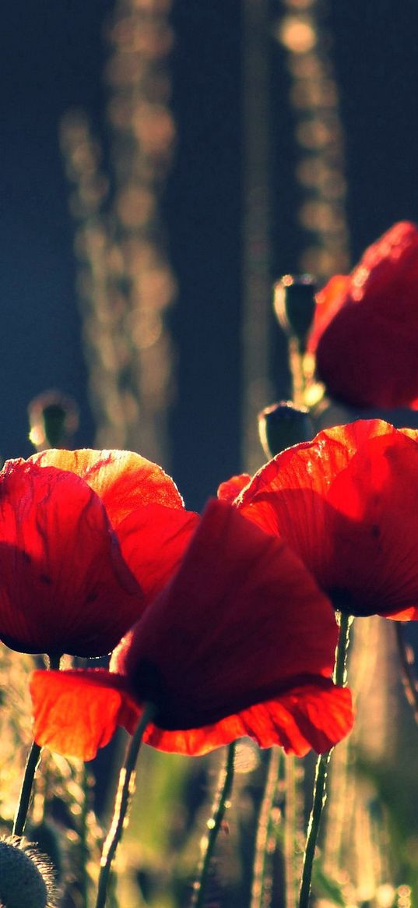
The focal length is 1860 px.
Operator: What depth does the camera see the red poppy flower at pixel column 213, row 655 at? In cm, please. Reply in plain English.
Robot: The red poppy flower at pixel column 213, row 655 sits about 39.5 centimetres away.
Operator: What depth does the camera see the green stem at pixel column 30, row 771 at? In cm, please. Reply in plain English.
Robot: The green stem at pixel column 30, row 771 sits about 41.6 centimetres away.
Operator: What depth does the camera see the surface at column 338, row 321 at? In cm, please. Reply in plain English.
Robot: The surface at column 338, row 321 sits about 56.3 centimetres away.
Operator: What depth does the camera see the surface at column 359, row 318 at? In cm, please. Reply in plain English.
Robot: The surface at column 359, row 318 sits about 55.5 centimetres away.
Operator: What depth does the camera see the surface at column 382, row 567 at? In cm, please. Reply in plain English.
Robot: The surface at column 382, row 567 sits about 43.6 centimetres away.
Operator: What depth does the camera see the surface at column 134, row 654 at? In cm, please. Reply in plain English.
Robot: The surface at column 134, row 654 sits about 39.5 centimetres away.
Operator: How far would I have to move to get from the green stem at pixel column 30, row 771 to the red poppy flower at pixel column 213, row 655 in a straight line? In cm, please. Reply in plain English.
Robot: My estimate is 5.4 centimetres.
